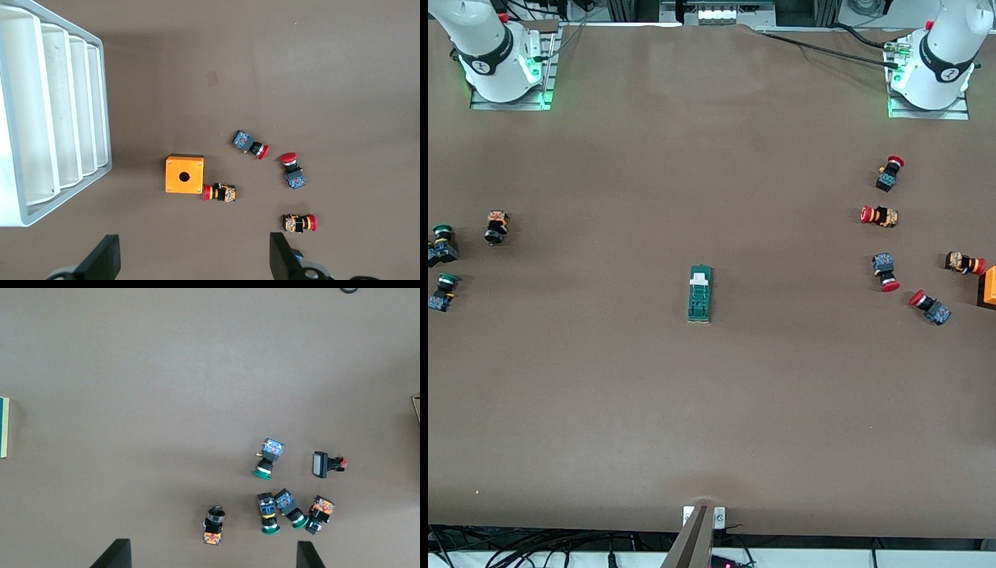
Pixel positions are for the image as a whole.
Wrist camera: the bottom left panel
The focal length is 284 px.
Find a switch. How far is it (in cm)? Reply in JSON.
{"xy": [4, 427], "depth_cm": 54.5}
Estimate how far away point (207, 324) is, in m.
0.54
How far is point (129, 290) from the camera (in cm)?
53.3
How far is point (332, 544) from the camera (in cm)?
60.6
